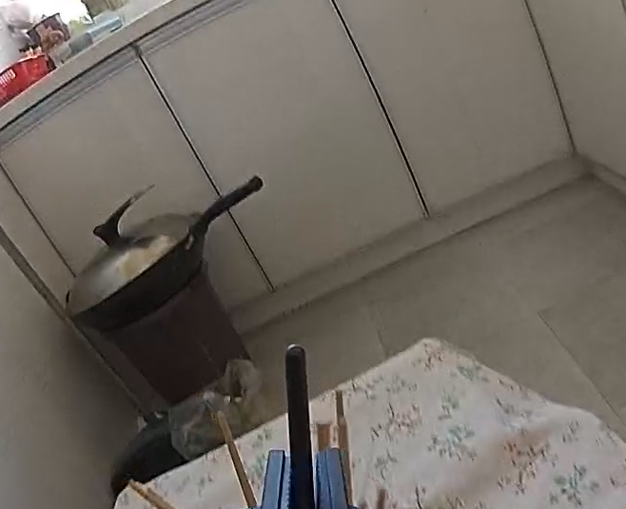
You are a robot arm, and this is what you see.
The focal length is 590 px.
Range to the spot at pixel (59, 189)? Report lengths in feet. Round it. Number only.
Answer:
4
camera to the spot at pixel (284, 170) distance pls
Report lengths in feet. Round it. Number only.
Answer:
4
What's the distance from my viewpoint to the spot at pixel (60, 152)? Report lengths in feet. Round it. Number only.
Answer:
4
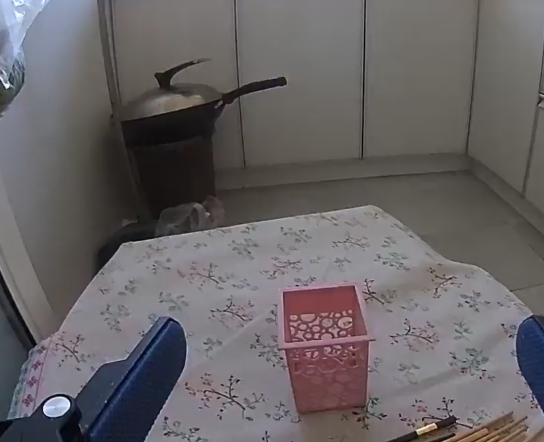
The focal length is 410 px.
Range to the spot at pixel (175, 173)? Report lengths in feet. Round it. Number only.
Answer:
4
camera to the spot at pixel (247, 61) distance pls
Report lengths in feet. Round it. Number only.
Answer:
4
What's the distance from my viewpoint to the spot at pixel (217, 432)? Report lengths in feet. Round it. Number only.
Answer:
1
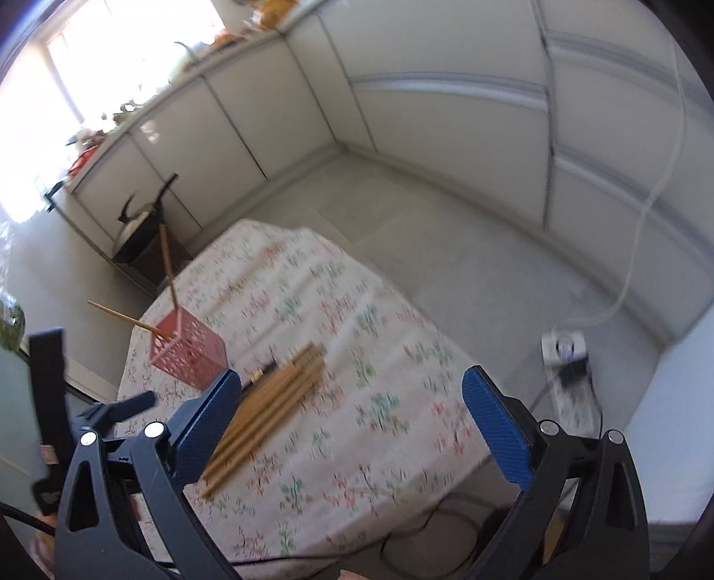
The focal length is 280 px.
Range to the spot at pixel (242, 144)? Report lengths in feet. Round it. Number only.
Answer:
3
